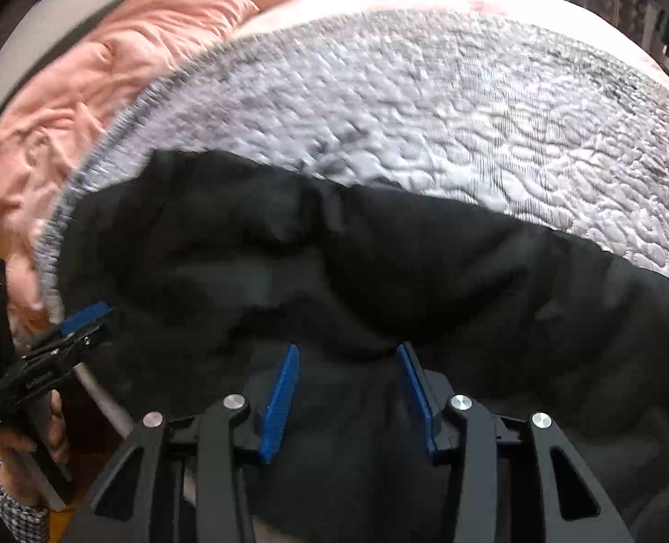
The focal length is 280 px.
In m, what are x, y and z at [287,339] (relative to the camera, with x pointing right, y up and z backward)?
(-0.025, -0.035, -0.142)

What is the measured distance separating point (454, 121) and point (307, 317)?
0.175m

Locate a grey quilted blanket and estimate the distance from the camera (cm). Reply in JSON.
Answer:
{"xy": [436, 105], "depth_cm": 18.9}

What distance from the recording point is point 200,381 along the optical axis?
0.497ft

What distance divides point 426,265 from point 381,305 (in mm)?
28

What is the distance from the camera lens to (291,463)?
0.121m

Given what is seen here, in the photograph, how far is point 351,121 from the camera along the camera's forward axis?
0.206 metres

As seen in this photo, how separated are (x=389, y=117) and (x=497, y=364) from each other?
19.0 cm

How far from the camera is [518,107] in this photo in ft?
0.547

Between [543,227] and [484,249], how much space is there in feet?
0.134

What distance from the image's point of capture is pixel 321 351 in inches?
5.38

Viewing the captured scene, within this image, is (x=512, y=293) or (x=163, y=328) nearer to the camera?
(x=512, y=293)

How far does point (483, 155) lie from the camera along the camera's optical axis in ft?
0.517

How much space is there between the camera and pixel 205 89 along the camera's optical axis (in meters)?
0.355

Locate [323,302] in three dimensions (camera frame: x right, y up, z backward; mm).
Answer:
(-6, -16, -140)

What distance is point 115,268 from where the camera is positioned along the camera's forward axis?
20.5 centimetres

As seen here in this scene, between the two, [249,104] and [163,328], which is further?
[249,104]

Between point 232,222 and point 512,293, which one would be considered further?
point 232,222
